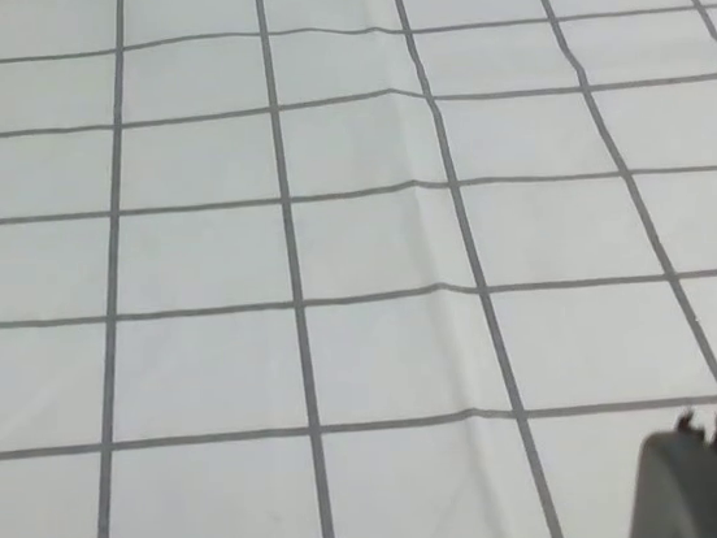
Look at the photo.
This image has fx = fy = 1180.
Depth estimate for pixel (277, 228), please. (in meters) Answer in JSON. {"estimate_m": 0.324}
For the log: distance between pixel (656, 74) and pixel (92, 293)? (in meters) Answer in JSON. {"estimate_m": 0.189}
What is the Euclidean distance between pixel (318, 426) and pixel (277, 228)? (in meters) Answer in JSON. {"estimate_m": 0.070}
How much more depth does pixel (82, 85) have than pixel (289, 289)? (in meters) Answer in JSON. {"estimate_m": 0.065}
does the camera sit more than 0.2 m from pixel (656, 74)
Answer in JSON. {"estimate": true}
